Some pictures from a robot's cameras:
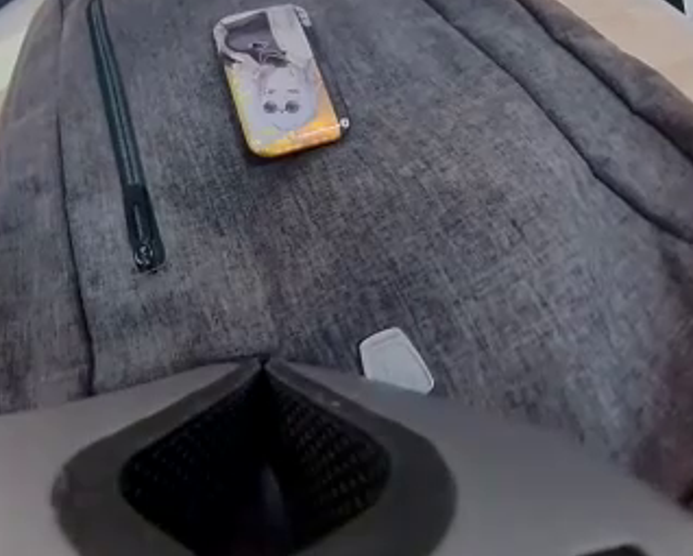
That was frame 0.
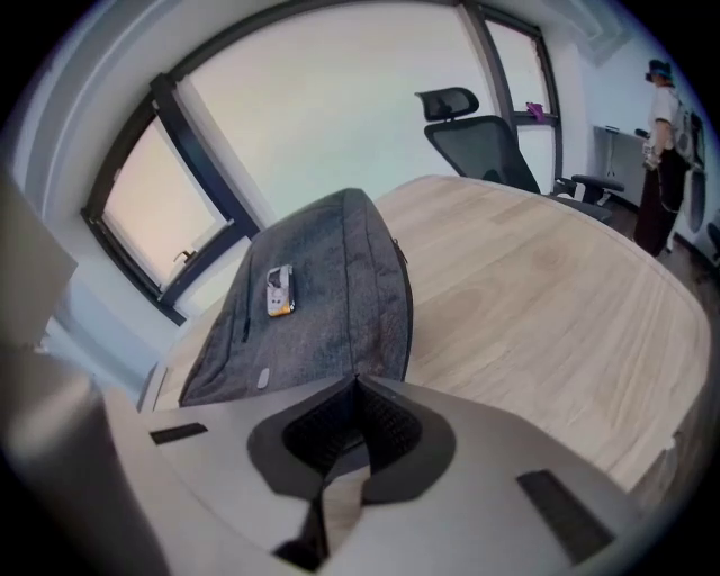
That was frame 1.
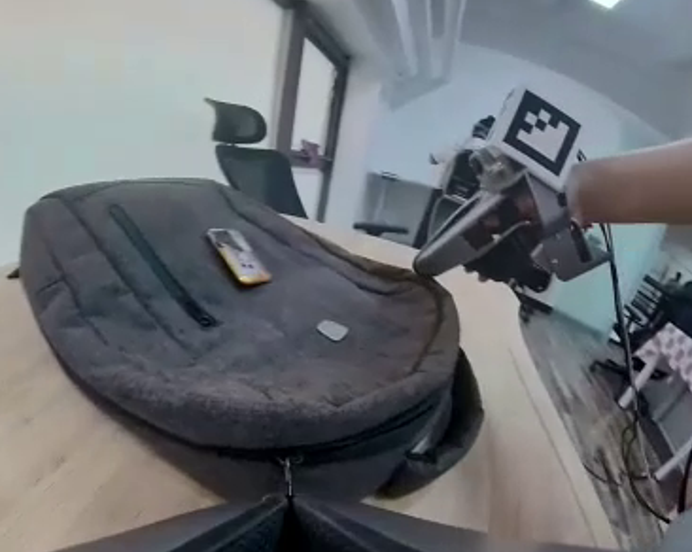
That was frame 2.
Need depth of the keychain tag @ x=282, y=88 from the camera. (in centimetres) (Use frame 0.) 11.5
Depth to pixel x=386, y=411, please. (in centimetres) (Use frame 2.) 10.7
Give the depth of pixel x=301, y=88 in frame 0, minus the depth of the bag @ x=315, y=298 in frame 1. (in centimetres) -9.2
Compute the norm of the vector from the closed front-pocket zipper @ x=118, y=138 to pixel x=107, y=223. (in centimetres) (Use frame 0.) 4.1
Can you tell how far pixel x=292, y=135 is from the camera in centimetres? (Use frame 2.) 160.5
